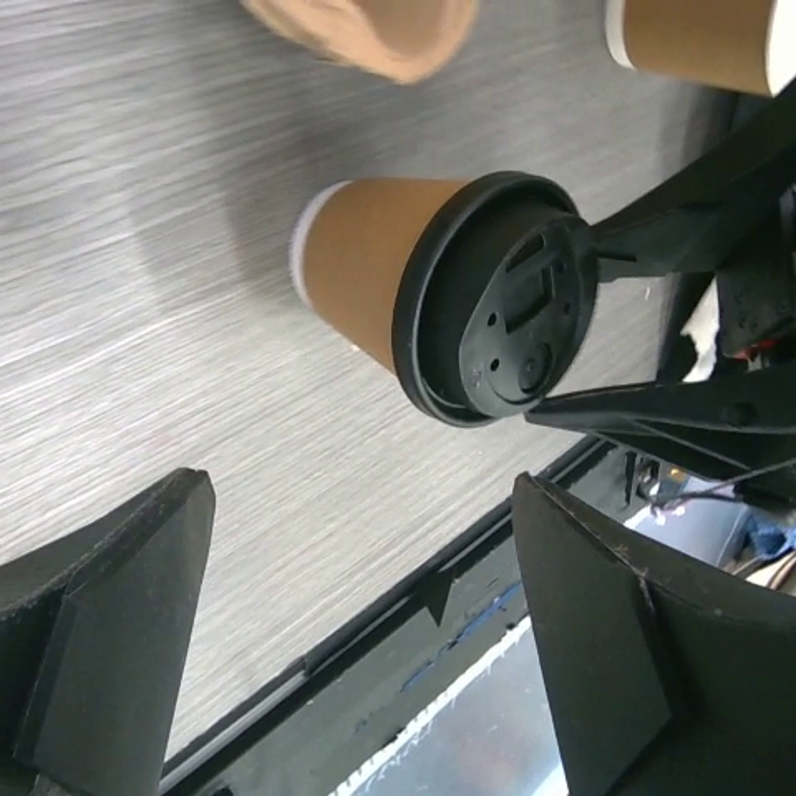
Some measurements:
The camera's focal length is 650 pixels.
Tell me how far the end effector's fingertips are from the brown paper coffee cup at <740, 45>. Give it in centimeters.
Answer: 28.7 centimeters away.
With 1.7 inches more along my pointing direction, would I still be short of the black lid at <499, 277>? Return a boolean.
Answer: true
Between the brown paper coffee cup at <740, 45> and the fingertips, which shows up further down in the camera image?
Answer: In the camera image, the fingertips appear further down.
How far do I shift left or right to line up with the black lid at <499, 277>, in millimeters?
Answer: About 42 millimeters to the right, I think.
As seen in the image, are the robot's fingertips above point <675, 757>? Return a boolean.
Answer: True.
